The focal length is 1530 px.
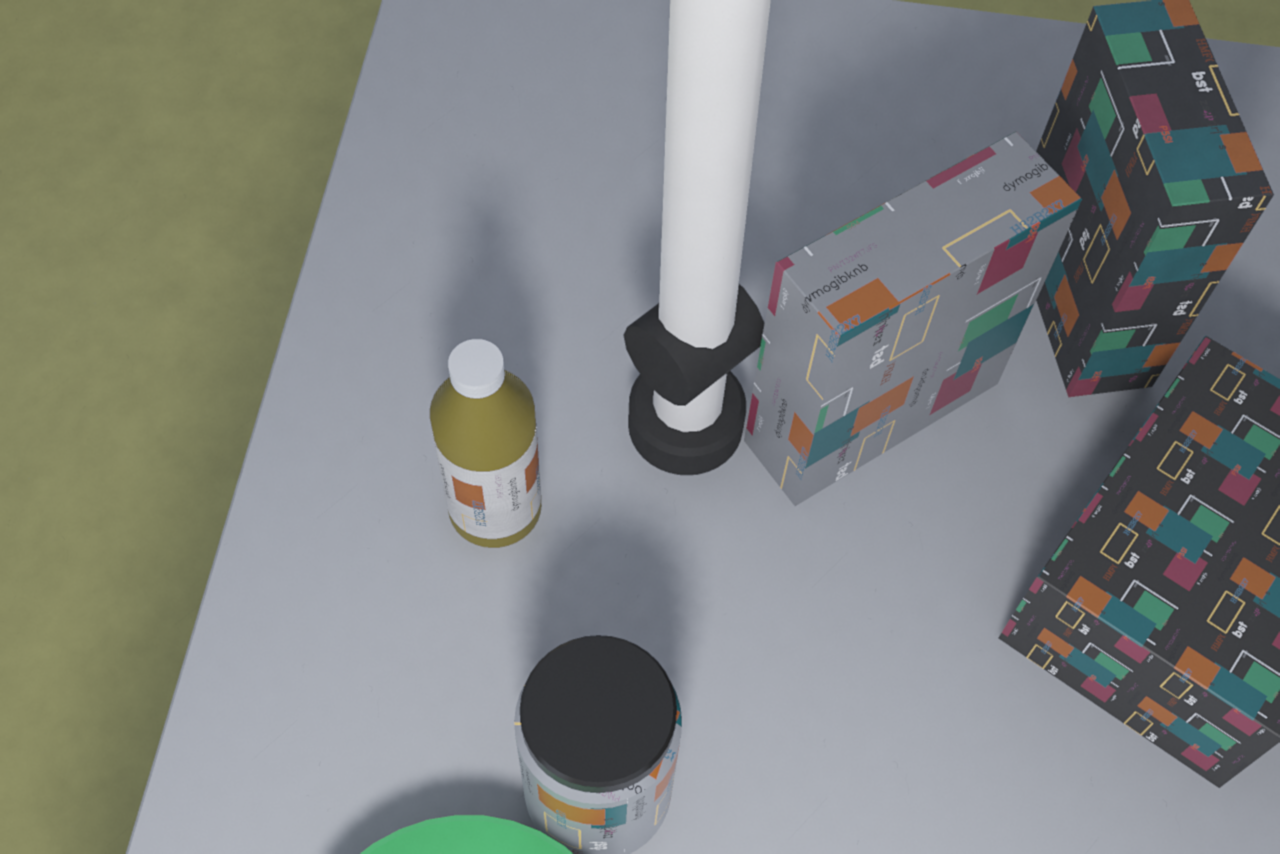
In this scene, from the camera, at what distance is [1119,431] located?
1.033 meters

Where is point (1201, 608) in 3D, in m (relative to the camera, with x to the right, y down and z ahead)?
(0.318, 0.103, 0.866)

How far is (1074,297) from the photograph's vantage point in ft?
3.318

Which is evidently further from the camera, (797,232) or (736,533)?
(797,232)

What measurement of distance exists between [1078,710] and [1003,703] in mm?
46

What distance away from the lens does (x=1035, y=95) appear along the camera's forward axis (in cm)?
117.4

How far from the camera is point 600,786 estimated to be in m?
0.756

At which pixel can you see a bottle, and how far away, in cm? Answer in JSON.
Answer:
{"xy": [487, 447], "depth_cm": 86.7}

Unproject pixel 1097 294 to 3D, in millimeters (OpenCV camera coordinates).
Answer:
(292, -84, 973)

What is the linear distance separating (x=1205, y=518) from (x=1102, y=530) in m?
0.062

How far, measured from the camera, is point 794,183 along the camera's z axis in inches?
44.38

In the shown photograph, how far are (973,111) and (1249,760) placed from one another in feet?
1.740

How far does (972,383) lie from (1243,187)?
22.1 centimetres

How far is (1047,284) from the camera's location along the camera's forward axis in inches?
41.59

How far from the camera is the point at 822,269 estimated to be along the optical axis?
83.7cm

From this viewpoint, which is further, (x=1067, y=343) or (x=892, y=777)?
(x=1067, y=343)

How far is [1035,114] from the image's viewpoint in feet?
3.822

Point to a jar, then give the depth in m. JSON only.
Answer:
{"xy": [598, 744], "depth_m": 0.765}
